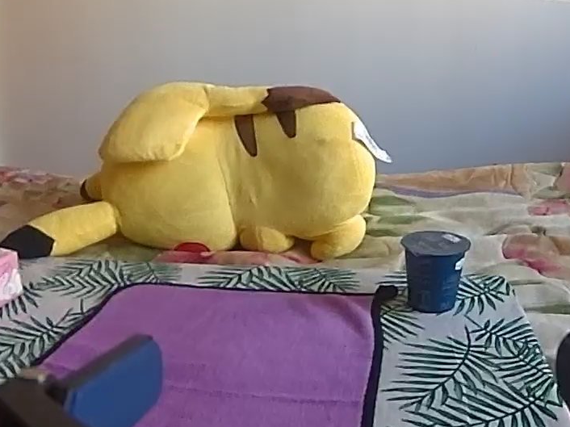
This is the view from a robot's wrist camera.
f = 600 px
Does the dark blue cup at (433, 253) have a width below 0.09 m?
yes
In the frame, is the dark blue cup to the right or to the left of the big yellow plush toy?
right
Tell me whether the dark blue cup needs to go down or up in the image to reach the big yellow plush toy.
up
